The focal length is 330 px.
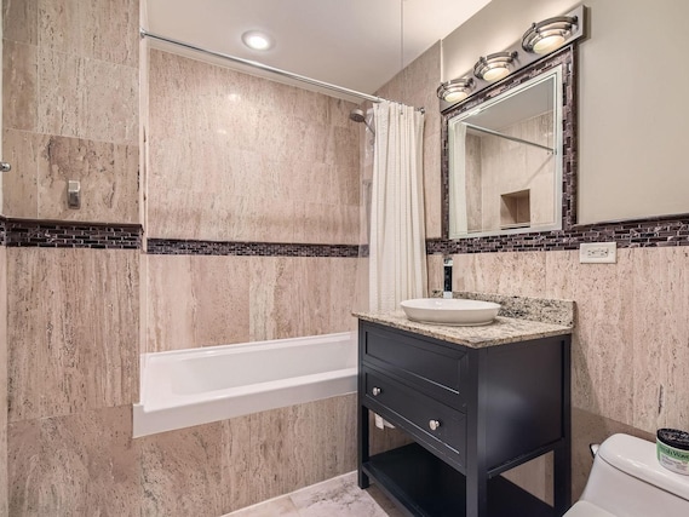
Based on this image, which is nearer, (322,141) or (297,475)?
(297,475)

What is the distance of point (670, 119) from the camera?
3.58ft

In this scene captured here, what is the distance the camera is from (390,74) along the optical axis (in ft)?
7.86

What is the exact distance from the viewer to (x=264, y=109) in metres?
2.42

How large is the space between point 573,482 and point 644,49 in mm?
1677

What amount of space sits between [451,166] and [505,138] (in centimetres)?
36

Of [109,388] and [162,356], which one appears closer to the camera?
[109,388]

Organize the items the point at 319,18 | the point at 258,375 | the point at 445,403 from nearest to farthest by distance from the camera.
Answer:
the point at 445,403 → the point at 319,18 → the point at 258,375

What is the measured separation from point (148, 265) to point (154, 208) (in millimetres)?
361

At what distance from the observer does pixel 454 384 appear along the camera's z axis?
1169 mm

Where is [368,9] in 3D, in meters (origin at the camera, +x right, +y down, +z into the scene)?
(0.13, -1.33, 1.76)

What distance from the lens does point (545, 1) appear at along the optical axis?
1.46 meters

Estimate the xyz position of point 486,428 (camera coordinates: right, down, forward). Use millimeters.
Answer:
(477, 569, 1107)

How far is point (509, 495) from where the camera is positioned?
4.83 feet

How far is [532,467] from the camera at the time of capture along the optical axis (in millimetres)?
1542

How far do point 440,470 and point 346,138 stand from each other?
2.38 m

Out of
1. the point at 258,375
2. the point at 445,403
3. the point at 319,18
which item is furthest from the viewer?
the point at 258,375

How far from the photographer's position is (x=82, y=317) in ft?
4.28

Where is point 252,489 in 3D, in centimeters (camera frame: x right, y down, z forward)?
(-44, 112, 160)

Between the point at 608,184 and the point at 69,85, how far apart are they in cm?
210

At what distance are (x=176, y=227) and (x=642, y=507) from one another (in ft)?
8.07

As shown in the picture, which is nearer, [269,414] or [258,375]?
[269,414]

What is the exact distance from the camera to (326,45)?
6.74 ft
